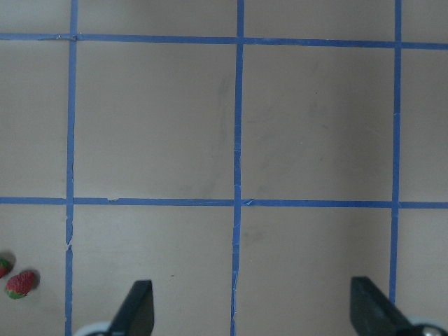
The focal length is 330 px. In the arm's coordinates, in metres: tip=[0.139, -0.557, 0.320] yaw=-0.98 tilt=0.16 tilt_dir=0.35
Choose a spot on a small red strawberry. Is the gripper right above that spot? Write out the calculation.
Small red strawberry: at (19, 285)
Where the gripper would land: (228, 218)
Error right in the picture ≈ -0.292 m
Error up in the picture ≈ -0.082 m
Picture right, in the arm's axes = (cos(yaw), sin(yaw)) = (cos(-0.98), sin(-0.98)) = (0.557, -0.830)
Picture up, in the arm's axes = (-sin(yaw), cos(yaw)) = (0.830, 0.557)
Move = error right · picture right + error up · picture up = -0.292 · (0.557, -0.830) + (-0.082) · (0.830, 0.557) = (-0.231, 0.197) m
New position = tip + move = (0.139, -0.557) + (-0.231, 0.197) = (-0.092, -0.360) m
Distance to move = √((-0.231)² + 0.197²) = 0.304 m
Lined up (within 0.02 m)? 0.304 ≥ 0.02, so no
